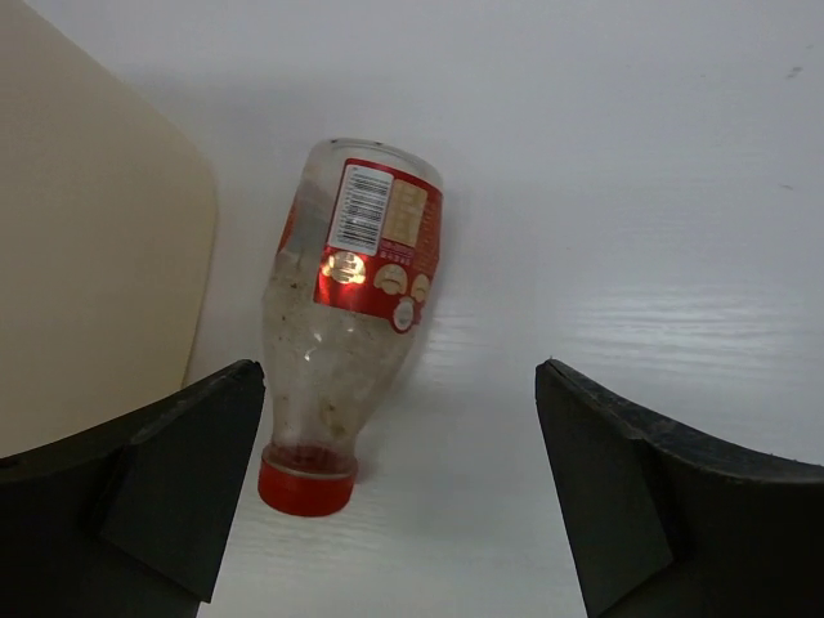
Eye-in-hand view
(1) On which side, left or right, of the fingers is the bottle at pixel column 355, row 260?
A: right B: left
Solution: B
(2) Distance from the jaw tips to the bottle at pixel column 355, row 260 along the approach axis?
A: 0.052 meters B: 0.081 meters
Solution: A
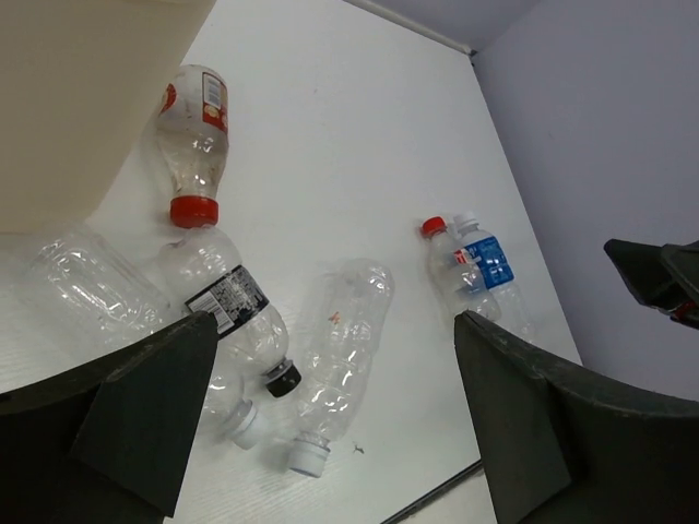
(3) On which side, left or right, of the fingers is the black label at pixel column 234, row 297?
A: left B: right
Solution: A
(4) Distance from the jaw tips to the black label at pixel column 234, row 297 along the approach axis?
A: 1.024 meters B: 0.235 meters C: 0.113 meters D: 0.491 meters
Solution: C
